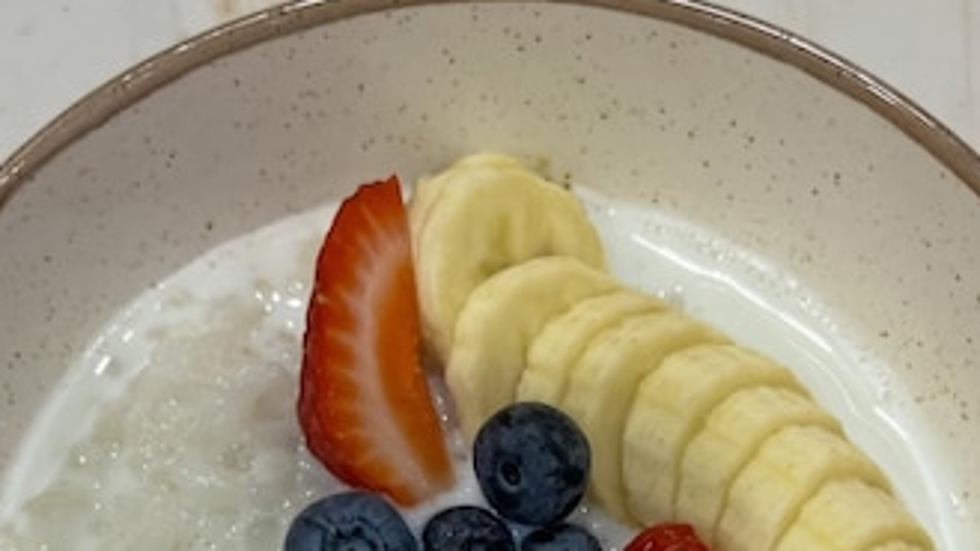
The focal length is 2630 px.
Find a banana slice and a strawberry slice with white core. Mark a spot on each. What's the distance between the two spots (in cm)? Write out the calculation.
Banana slice: pixel (487, 233), depth: about 35.9 cm
Strawberry slice with white core: pixel (370, 355), depth: about 35.1 cm
Offset across the image: about 2.3 cm
Depth offset = 35.9 - 35.1 = 0.8 cm
Distance = sqrt(offset across the image^2 + depth offset^2) = sqrt(2.3^2 + 0.8^2) = 2.4 cm
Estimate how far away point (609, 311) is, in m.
0.354
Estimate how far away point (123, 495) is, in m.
0.361
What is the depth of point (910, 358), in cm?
36.7
